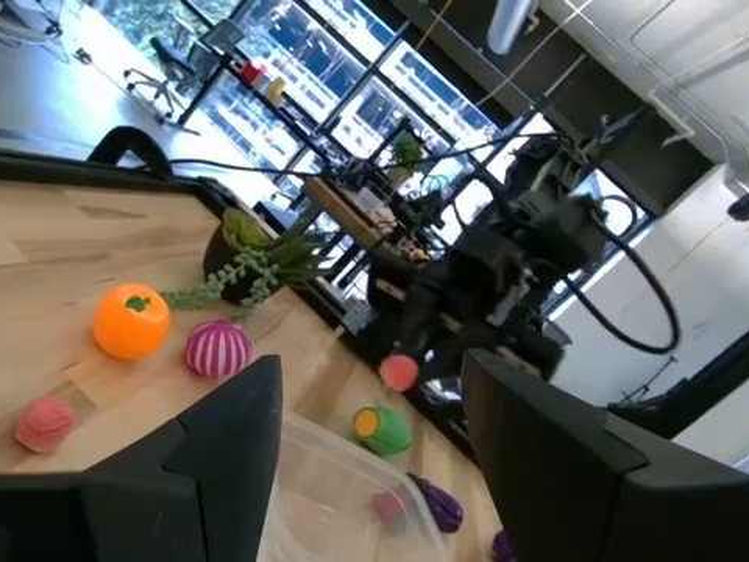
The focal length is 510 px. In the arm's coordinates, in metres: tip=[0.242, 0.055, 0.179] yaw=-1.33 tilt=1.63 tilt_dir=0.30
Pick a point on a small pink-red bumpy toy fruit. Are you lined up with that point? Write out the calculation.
Small pink-red bumpy toy fruit: at (46, 422)
Going straight down, the gripper lands: below the picture
Gap right in the picture ≈ -0.054 m
Gap up in the picture ≈ 0.132 m
Picture right, in the arm's axes = (cos(yaw), sin(yaw)) = (cos(-1.33), sin(-1.33)) = (0.238, -0.971)
Picture up, in the arm's axes = (-sin(yaw), cos(yaw)) = (0.971, 0.238)
Move = gap right × picture right + gap up × picture up = -0.054 × (0.238, -0.971) + 0.132 × (0.971, 0.238) = (0.115, 0.084) m
New position = tip + move = (0.242, 0.055) + (0.115, 0.084) = (0.357, 0.139) m
Length of the move = √(0.115² + 0.084²) = 0.142 m
Lined up (within 0.02 m)? 0.142 ≥ 0.02, so no
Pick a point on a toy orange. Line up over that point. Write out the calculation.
Toy orange: at (133, 309)
Going straight down, the gripper lands: below the picture
Gap right in the picture ≈ -0.065 m
Gap up in the picture ≈ 0.231 m
Picture right, in the arm's axes = (cos(yaw), sin(yaw)) = (cos(-1.33), sin(-1.33)) = (0.238, -0.971)
Picture up, in the arm's axes = (-sin(yaw), cos(yaw)) = (0.971, 0.238)
Move = gap right × picture right + gap up × picture up = -0.065 × (0.238, -0.971) + 0.231 × (0.971, 0.238) = (0.209, 0.118) m
New position = tip + move = (0.242, 0.055) + (0.209, 0.118) = (0.451, 0.173) m
Length of the move = √(0.209² + 0.118²) = 0.240 m
Lined up already (within 0.02 m)? 0.240 ≥ 0.02, so no
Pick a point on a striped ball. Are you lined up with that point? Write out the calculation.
Striped ball: at (219, 345)
Going straight down, the gripper lands: below the picture
Gap right in the picture ≈ 0.001 m
Gap up in the picture ≈ 0.282 m
Picture right, in the arm's axes = (cos(yaw), sin(yaw)) = (cos(-1.33), sin(-1.33)) = (0.238, -0.971)
Picture up, in the arm's axes = (-sin(yaw), cos(yaw)) = (0.971, 0.238)
Move = gap right × picture right + gap up × picture up = 0.001 × (0.238, -0.971) + 0.282 × (0.971, 0.238) = (0.274, 0.066) m
New position = tip + move = (0.242, 0.055) + (0.274, 0.066) = (0.516, 0.121) m
Length of the move = √(0.274² + 0.066²) = 0.282 m
Lined up (within 0.02 m)? 0.282 ≥ 0.02, so no
